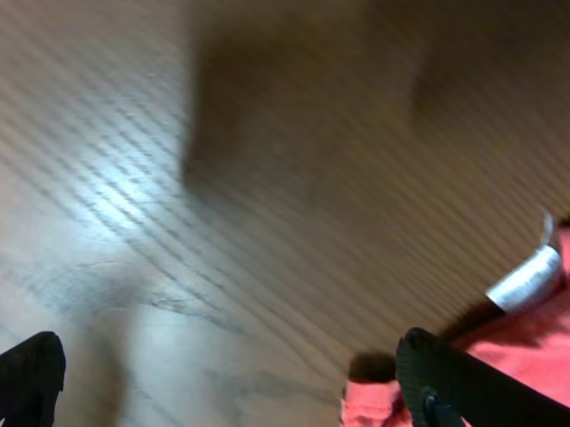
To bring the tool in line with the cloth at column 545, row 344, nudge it right.
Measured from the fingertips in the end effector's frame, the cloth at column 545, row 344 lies 12.7 cm right, 4.2 cm down and 4.4 cm forward.
